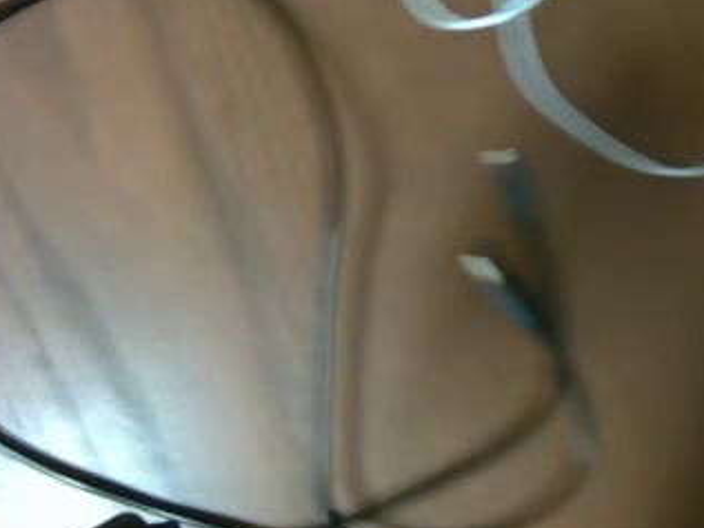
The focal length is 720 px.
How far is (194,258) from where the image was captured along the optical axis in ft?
0.931

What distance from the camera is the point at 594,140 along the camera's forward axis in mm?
295

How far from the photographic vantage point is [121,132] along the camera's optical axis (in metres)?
0.285

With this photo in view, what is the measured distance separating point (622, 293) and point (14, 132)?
0.240 metres

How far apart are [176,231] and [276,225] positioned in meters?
0.036

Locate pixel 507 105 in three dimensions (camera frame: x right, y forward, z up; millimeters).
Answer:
(64, 294, 65)

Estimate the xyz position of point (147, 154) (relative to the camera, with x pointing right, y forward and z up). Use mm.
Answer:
(-73, 285, 40)

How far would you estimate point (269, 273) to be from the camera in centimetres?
28.5

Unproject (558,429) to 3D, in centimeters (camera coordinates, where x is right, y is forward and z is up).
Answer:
(8.6, 28.8, -6.9)

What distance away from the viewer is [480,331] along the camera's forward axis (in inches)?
11.34

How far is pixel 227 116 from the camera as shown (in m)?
0.287

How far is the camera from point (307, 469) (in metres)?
0.282

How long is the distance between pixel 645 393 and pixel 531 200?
0.315 feet

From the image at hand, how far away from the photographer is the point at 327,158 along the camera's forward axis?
288mm

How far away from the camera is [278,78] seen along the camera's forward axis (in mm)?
289

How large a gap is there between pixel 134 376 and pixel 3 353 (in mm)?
45

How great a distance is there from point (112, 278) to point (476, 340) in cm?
13.9

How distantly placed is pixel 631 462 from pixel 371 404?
0.114 metres
